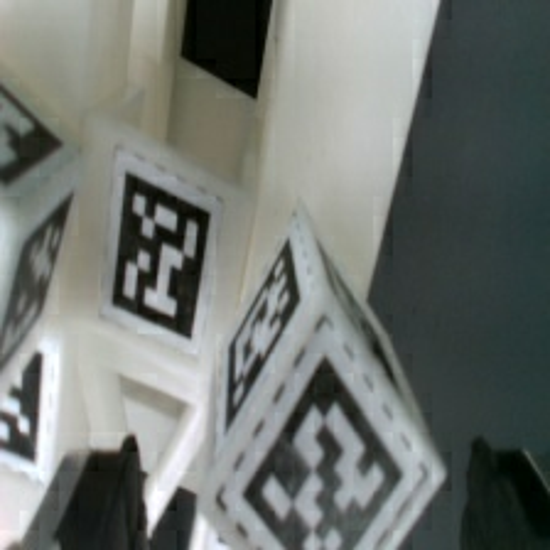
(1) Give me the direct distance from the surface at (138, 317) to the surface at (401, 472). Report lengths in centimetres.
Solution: The surface at (138, 317) and the surface at (401, 472) sit about 6.4 cm from each other.
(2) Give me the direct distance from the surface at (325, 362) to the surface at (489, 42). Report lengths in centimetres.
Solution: The surface at (325, 362) and the surface at (489, 42) sit about 16.7 cm from each other.
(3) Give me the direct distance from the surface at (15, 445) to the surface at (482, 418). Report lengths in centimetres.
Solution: The surface at (15, 445) and the surface at (482, 418) sit about 22.3 cm from each other.
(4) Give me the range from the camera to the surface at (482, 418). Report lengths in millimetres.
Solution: Seen from the camera, the surface at (482, 418) lies at a depth of 223 mm.
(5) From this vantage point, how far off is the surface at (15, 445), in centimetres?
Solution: From the lens, the surface at (15, 445) is about 10.1 cm away.
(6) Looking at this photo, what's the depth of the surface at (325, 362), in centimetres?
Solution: In this image, the depth of the surface at (325, 362) is roughly 6.2 cm.
